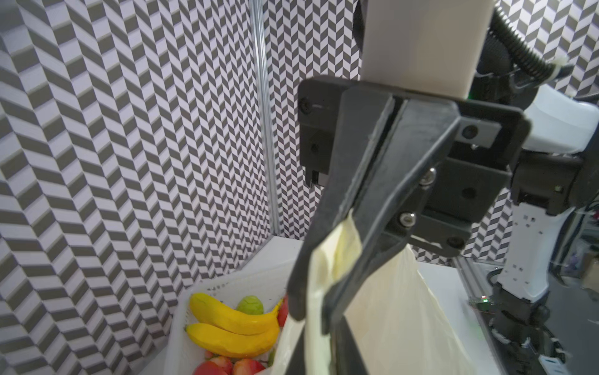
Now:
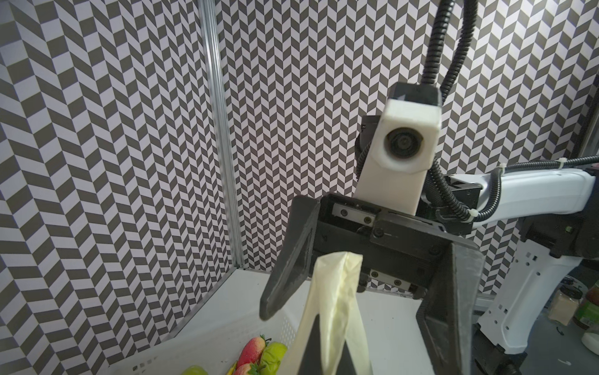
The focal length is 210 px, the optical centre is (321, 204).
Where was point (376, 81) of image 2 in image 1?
hidden
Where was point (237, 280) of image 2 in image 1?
[276, 244]
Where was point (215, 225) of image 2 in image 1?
[257, 194]
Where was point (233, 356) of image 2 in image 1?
[278, 294]
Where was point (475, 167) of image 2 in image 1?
hidden
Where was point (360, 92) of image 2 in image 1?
hidden
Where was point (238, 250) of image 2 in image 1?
[276, 219]
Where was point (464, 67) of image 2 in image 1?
hidden
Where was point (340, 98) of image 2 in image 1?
hidden
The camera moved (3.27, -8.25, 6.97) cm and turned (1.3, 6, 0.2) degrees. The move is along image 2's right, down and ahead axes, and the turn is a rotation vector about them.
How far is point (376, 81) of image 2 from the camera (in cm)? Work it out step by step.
In image 1: hidden, so can't triangulate
Estimated depth: about 57.1 cm
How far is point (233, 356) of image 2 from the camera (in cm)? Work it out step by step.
In image 1: (278, 294)
Lens distortion: small, but non-square pixels can throw off triangulation
Estimated depth: about 48.2 cm
